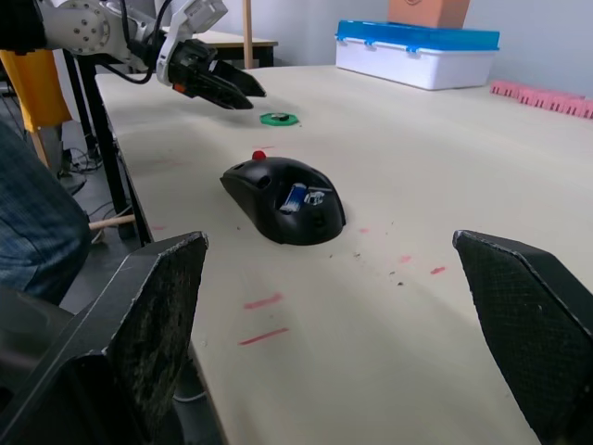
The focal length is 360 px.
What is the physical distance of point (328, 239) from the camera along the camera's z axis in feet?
0.718

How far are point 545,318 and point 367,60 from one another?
0.847 m

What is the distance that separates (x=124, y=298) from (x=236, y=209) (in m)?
0.187

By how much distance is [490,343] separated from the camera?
85 millimetres

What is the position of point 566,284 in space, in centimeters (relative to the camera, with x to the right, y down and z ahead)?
(5.0, 1.2, 6.6)

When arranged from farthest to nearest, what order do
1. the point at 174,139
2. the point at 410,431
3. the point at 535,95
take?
the point at 535,95, the point at 174,139, the point at 410,431

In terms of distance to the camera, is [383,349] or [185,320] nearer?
[185,320]

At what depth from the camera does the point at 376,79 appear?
0.791m

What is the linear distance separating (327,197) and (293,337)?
106mm

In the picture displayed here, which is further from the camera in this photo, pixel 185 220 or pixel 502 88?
pixel 502 88

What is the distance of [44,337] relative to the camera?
11.75 inches

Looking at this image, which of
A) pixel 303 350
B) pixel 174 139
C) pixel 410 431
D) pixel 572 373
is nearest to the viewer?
pixel 572 373

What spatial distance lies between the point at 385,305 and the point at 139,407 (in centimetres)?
12.9

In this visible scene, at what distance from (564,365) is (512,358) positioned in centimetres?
1.5

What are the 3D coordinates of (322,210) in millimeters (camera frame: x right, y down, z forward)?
(16, -5, 225)

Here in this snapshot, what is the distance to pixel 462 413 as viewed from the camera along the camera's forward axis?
0.121 metres

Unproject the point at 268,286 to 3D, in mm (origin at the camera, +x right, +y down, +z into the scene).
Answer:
(-14, 33, 180)

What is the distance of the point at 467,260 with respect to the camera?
0.316 ft

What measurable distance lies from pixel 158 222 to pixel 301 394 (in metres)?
0.148

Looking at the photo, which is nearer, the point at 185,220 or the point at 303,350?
the point at 303,350

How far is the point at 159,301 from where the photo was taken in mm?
70

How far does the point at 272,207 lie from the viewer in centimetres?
22.4

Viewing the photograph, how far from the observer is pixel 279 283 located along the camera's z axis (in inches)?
7.16
